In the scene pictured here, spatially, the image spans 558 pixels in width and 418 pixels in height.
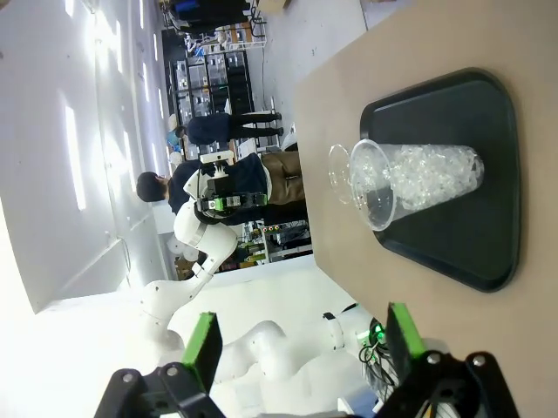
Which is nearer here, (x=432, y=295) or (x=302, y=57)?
(x=432, y=295)

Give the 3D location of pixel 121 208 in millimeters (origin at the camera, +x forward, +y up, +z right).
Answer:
(3815, 137, -1971)

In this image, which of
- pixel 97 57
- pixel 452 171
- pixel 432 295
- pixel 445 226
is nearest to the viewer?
pixel 452 171

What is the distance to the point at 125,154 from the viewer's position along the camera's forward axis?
4078mm

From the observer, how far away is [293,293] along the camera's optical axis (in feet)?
5.74

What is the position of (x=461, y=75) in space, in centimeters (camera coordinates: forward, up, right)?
(31.3, 17.5, 22.9)

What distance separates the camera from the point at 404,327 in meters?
0.13

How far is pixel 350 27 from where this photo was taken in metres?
2.17

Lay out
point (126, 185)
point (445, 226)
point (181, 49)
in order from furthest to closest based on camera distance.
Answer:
1. point (181, 49)
2. point (126, 185)
3. point (445, 226)

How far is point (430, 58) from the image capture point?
0.38 meters

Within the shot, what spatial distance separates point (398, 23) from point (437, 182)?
0.30 m

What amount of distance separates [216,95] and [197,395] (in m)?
6.14

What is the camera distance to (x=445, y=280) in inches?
18.20

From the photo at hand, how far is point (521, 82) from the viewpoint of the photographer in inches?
9.08

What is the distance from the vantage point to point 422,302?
0.56 meters

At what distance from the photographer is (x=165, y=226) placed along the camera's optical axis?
518.9 centimetres

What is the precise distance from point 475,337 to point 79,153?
11.789 ft

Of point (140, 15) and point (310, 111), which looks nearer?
point (310, 111)

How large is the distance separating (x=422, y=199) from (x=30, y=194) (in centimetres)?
283.5

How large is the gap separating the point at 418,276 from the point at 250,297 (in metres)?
1.27

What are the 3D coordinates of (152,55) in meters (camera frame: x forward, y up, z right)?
(5.079, 3.043, -2.253)

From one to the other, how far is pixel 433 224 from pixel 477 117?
8.14 inches
